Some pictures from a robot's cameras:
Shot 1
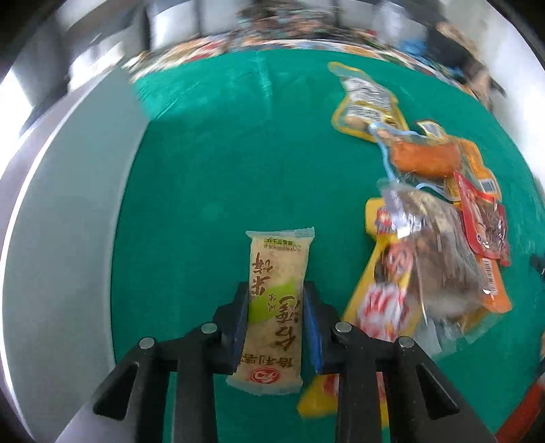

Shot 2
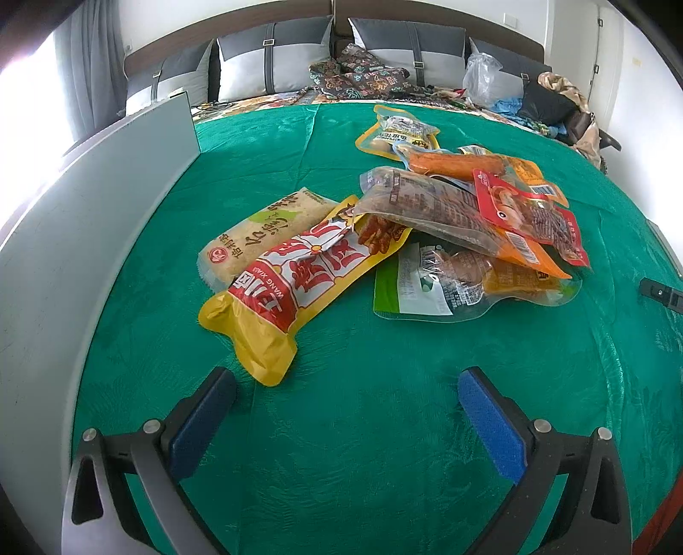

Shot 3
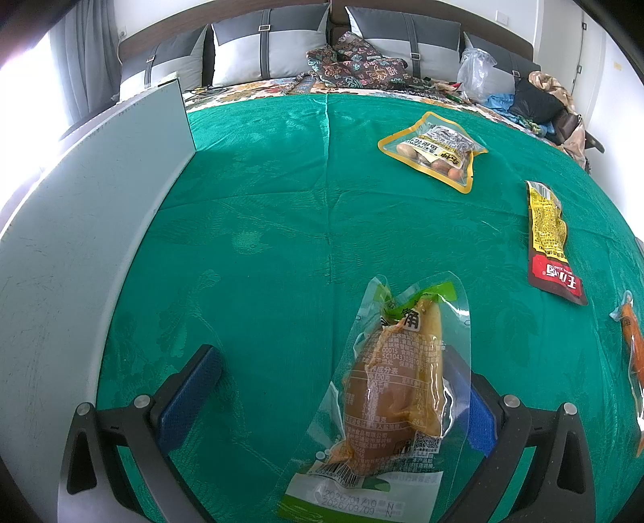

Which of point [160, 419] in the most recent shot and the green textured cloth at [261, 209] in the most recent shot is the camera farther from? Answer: green textured cloth at [261, 209] in the most recent shot
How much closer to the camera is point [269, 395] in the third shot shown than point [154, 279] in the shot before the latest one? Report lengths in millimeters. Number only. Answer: 51
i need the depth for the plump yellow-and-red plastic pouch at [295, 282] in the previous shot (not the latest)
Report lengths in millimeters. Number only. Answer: 125
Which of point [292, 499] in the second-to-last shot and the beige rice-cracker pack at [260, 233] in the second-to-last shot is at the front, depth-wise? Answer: point [292, 499] in the second-to-last shot
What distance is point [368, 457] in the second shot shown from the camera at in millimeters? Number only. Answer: 92
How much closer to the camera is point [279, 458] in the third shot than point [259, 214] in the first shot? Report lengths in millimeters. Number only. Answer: 68
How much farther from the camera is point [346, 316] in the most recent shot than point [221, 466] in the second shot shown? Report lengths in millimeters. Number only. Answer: 39
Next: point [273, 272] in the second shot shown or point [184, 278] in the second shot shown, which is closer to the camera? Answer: point [273, 272] in the second shot shown
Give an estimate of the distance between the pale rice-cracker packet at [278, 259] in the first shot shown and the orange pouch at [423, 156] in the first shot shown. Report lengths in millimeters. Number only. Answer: 165
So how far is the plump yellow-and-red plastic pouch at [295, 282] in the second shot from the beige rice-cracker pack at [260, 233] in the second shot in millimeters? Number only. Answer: 52
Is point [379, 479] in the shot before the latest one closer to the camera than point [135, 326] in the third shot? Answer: Yes.
